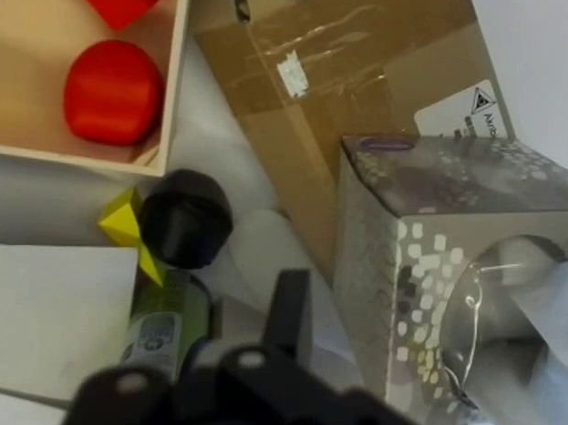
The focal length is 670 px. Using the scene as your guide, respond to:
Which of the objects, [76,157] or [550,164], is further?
[76,157]

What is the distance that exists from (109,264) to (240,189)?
3.67 inches

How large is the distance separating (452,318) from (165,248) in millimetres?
194

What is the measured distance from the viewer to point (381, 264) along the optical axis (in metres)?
0.29

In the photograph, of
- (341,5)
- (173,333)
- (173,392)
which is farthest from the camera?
(173,333)

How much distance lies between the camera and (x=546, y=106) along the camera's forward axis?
0.45 meters

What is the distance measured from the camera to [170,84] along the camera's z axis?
0.37 meters

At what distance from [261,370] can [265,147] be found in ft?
0.95

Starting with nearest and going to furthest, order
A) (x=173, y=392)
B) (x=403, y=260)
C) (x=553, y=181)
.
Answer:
(x=173, y=392) < (x=403, y=260) < (x=553, y=181)

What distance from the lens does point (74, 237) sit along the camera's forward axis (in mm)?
459

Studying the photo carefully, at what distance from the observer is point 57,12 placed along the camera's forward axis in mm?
404

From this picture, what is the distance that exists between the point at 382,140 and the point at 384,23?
6.3 cm

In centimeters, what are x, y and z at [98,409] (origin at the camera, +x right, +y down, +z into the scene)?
(-2.7, 3.0, 10.4)

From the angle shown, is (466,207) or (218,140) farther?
(218,140)

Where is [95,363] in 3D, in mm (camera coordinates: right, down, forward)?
(-119, 97, 445)

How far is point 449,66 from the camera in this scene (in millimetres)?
372

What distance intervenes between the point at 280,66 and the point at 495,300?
0.17m

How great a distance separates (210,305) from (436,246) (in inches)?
8.77

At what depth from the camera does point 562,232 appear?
281 millimetres

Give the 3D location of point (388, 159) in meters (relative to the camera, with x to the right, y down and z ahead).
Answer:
(0.054, -0.027, 0.338)

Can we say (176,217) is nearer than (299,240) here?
Yes

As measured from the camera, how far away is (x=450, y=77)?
0.38 metres

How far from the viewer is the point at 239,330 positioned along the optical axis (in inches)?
17.84
